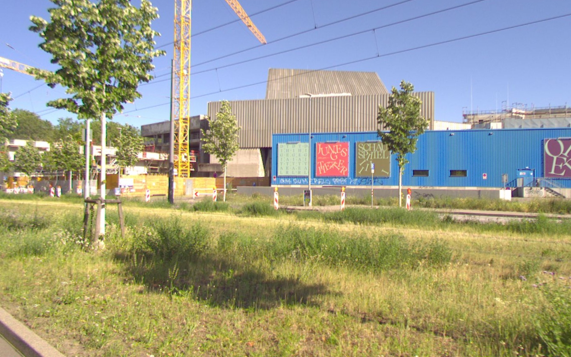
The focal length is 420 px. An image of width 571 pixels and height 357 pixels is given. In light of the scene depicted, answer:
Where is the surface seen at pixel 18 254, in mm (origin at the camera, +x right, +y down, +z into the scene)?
(-4789, 1329, 7897)

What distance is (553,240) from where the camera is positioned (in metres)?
10.7

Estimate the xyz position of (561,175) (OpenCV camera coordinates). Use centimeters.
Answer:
(3097, -31, 4473)

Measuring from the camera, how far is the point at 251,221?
17.0 meters

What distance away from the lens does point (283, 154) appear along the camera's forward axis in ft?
183

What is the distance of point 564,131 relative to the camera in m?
44.8

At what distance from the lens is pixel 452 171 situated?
160 feet

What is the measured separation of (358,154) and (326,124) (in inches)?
896

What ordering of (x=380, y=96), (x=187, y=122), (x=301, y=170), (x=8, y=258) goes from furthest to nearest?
(x=187, y=122)
(x=380, y=96)
(x=301, y=170)
(x=8, y=258)

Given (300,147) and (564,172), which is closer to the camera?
(564,172)

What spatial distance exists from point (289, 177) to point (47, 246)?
47.5 metres

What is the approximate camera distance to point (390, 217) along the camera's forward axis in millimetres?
14781

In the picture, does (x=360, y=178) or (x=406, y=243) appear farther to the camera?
(x=360, y=178)

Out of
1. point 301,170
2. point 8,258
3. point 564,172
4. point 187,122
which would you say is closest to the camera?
point 8,258

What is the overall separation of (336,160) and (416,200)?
71.7ft

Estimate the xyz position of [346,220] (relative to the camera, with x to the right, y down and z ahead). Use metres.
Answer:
(2.31, 1.52, 15.56)

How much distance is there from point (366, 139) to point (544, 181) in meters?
20.9

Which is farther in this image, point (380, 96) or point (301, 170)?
point (380, 96)

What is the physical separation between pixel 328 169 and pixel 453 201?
25.3m

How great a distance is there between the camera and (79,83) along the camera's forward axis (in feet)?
30.3

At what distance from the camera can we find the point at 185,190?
6144 cm

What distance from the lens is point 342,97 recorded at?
253 ft

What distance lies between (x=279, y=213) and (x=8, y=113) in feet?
37.5
